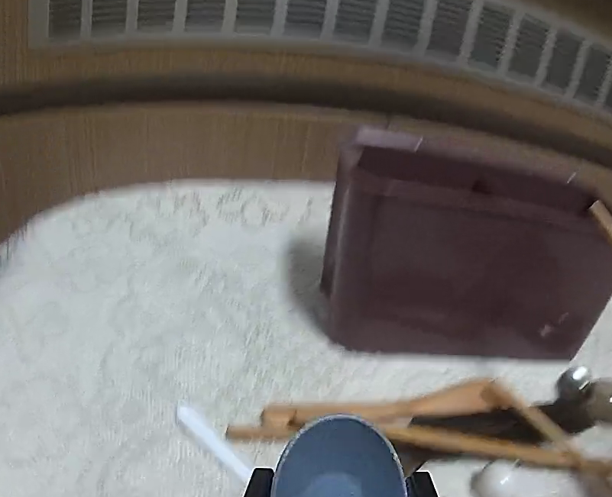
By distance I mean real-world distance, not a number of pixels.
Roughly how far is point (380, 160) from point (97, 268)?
0.208m

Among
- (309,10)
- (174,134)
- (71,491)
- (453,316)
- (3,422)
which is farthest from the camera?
(174,134)

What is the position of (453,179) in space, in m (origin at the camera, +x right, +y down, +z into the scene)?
(0.093, -0.048, 0.292)

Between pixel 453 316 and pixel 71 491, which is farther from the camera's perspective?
pixel 453 316

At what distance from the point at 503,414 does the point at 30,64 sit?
0.439 meters

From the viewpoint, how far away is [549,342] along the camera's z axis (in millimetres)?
275

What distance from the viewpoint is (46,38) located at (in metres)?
0.322

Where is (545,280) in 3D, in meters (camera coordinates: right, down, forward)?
(0.138, 0.013, 0.248)

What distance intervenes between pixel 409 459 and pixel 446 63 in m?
0.315

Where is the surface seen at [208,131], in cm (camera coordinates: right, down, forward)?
(-8.3, -10.2, 38.9)

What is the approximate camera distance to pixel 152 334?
0.267m

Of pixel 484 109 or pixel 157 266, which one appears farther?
pixel 484 109

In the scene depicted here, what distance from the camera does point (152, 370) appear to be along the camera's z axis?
0.243 m

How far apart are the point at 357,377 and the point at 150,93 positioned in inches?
11.29

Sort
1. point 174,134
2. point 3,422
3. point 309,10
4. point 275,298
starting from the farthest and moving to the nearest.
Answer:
point 174,134, point 309,10, point 275,298, point 3,422

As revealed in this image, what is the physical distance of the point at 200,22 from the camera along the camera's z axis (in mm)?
336

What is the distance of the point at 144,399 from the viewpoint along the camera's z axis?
22.5cm

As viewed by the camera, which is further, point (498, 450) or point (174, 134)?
point (174, 134)

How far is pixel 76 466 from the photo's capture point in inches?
7.30

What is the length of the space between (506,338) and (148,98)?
33.4cm

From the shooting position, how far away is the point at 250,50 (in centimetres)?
35.4

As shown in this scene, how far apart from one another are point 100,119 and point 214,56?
109mm

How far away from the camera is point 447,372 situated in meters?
0.266
